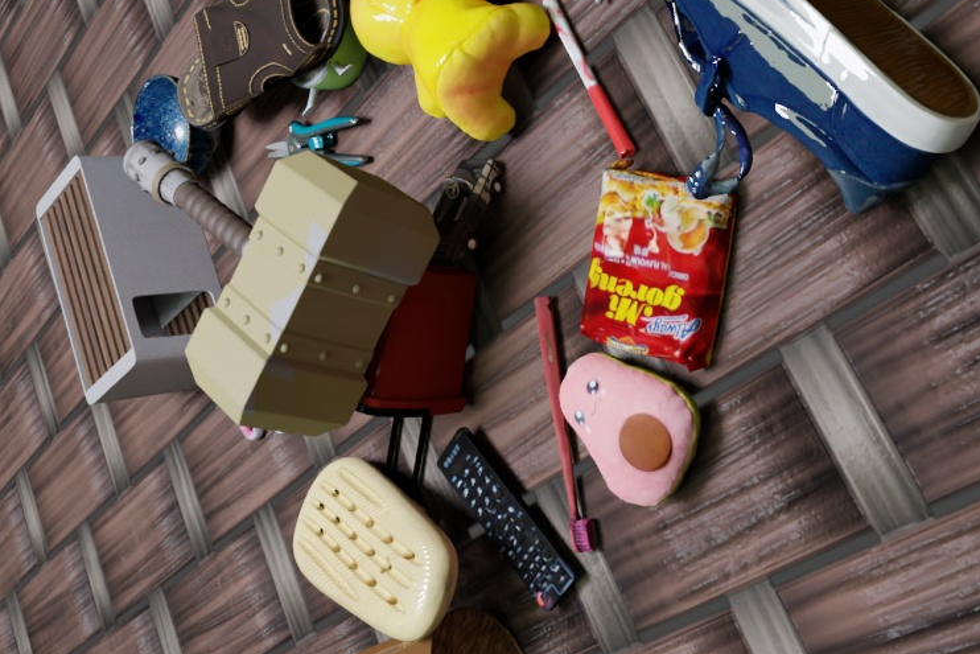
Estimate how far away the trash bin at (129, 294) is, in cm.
125.2
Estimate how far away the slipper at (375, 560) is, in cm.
99.3
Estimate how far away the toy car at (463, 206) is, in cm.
93.8
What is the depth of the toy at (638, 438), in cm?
83.4
